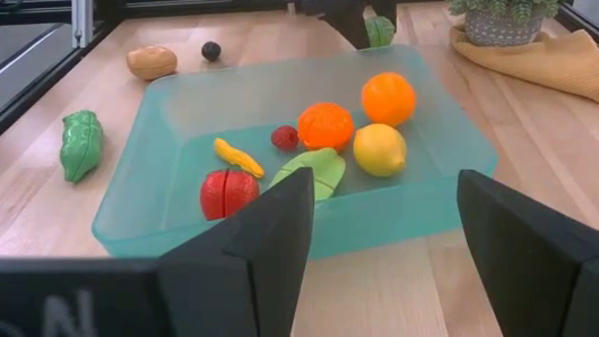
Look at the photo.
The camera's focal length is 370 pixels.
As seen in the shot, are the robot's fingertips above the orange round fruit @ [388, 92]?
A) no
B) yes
A
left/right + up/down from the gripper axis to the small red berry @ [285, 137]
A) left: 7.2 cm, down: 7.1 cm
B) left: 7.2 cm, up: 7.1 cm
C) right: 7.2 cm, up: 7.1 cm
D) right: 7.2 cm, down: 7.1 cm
A
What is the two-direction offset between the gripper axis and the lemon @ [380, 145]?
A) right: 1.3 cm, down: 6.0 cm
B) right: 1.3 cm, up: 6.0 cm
A
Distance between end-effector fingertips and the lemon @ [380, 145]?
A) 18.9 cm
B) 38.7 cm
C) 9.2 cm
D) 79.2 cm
A
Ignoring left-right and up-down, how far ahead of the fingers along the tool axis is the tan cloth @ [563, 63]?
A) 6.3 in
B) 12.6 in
B
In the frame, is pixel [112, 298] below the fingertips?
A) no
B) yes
B
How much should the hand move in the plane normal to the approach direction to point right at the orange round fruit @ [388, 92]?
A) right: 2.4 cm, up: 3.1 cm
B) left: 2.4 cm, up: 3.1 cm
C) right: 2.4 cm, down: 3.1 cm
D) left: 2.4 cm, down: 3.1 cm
C
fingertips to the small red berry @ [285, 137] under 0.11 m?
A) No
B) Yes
A
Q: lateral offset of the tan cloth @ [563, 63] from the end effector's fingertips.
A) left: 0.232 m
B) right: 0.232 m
B
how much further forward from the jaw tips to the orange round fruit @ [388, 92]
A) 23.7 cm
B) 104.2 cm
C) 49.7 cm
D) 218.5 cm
A
